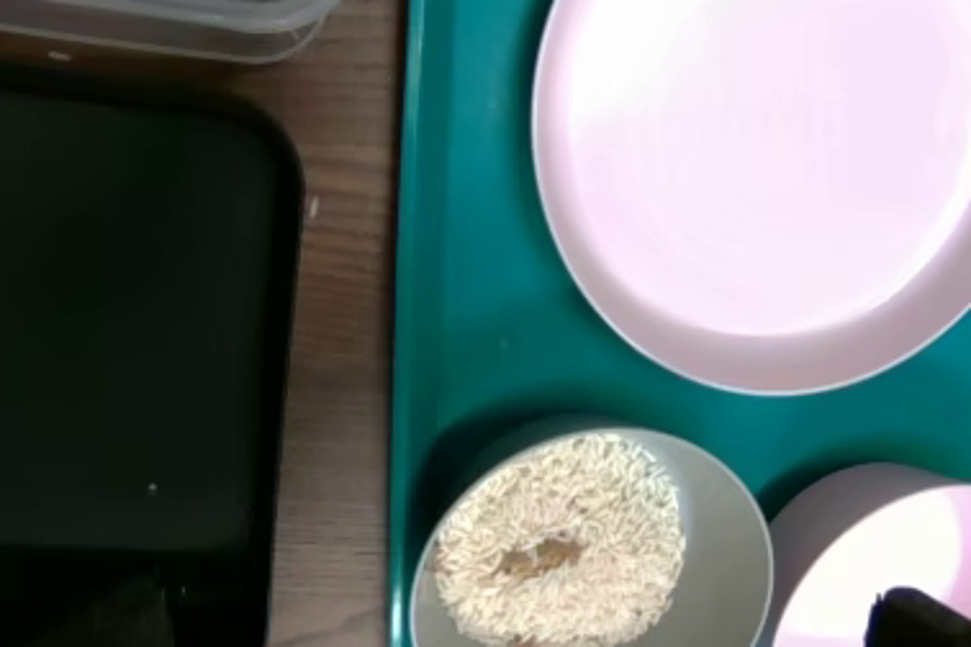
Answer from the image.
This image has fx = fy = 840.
- Relative to the camera, where is the rice? Axes are x right, y up, z backward; units are metres.
= (0.014, -0.074, -0.292)
